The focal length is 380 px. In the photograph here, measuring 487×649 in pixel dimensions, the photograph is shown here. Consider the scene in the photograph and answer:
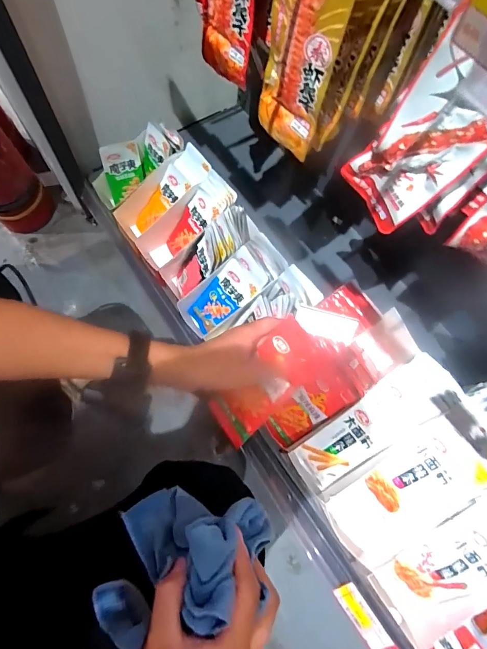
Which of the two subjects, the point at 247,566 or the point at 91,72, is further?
the point at 91,72

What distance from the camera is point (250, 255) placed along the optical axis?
0.58 m

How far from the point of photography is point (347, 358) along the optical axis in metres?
0.56

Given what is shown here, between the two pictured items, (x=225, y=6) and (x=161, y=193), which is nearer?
(x=225, y=6)

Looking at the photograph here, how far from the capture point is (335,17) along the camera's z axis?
0.809 feet

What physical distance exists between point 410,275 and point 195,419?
1.633 feet

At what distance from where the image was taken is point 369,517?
60.9cm

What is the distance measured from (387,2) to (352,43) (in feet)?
0.10

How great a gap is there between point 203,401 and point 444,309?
48.1 centimetres

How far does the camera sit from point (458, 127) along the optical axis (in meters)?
0.28

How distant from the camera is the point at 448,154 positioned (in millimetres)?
301

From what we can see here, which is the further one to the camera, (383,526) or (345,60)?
(383,526)

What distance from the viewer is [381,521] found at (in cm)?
60.0

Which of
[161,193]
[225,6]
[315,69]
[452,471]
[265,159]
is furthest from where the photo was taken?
[265,159]

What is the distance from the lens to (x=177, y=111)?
784 millimetres

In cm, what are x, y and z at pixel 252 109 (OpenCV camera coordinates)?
(2.0, -48.9, 82.6)

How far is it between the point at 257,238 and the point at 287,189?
265 millimetres

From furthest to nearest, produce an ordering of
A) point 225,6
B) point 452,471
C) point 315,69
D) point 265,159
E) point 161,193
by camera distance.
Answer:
1. point 265,159
2. point 161,193
3. point 452,471
4. point 225,6
5. point 315,69

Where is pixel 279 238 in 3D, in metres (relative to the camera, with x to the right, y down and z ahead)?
(0.072, -0.182, 0.779)

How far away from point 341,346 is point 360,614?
39.2cm

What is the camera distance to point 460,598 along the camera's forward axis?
1.812ft

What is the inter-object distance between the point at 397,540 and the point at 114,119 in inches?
36.09

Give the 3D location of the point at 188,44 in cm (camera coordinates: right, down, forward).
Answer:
(-10.4, -52.8, 66.8)
